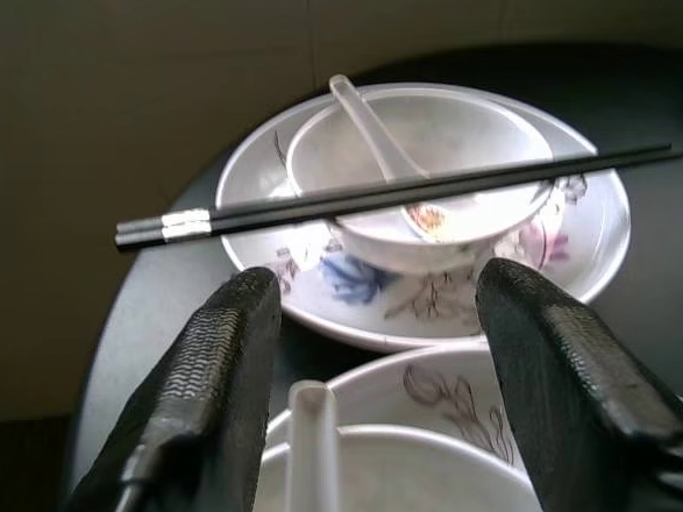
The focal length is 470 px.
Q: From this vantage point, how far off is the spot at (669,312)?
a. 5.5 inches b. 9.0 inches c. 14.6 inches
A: b
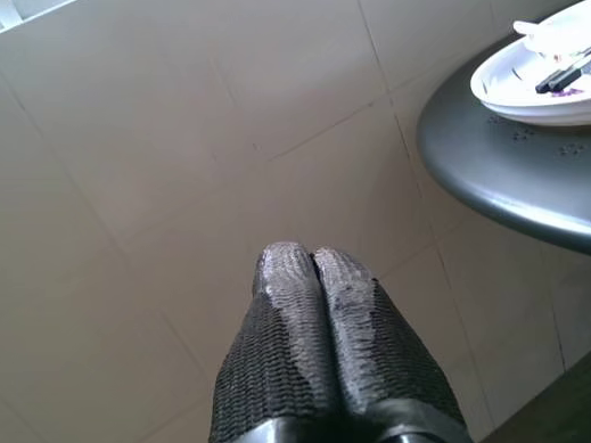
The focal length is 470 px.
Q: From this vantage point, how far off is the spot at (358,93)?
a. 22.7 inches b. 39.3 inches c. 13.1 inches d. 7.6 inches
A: a
